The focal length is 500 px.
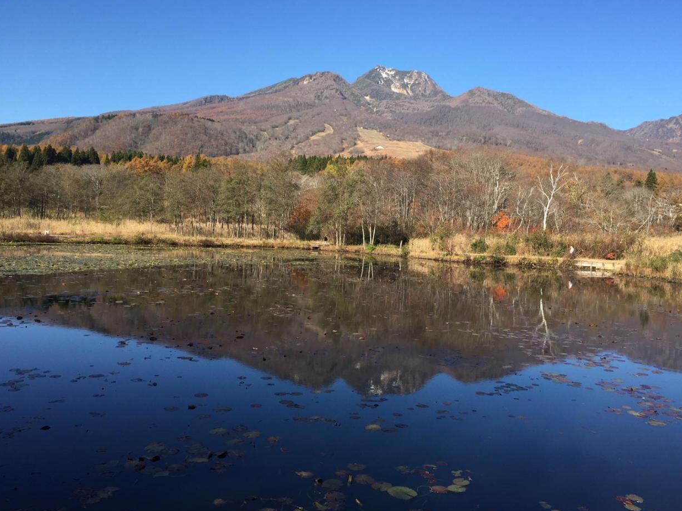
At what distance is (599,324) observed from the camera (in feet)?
51.9

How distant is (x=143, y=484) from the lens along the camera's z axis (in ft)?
17.5

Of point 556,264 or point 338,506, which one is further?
point 556,264

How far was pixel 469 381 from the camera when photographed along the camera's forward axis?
9.52 metres

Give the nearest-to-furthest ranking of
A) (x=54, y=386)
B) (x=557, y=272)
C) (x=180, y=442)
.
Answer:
(x=180, y=442) → (x=54, y=386) → (x=557, y=272)

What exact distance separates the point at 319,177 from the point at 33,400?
65.2m

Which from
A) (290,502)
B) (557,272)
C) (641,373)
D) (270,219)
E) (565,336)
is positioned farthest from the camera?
(270,219)

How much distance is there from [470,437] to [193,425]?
12.7 feet

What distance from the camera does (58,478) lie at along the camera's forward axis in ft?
17.5

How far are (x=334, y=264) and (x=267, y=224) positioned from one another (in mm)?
22679

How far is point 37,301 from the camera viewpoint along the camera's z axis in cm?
1488

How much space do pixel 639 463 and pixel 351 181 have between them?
4146 centimetres

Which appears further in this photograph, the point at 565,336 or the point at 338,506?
the point at 565,336

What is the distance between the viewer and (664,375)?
10638 millimetres

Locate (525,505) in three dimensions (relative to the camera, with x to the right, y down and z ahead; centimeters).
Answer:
(200, 271, 537)

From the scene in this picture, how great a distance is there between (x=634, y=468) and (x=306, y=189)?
194ft

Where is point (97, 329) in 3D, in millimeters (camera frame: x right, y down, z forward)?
(-5846, 1787, 11926)

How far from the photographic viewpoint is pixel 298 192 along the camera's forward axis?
56549 mm

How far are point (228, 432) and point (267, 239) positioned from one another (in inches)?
1803

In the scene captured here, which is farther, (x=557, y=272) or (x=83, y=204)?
(x=83, y=204)

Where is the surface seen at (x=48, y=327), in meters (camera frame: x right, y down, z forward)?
(-7.03, 1.73, 11.93)

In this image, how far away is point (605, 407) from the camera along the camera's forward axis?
8.50 m

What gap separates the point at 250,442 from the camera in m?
6.39
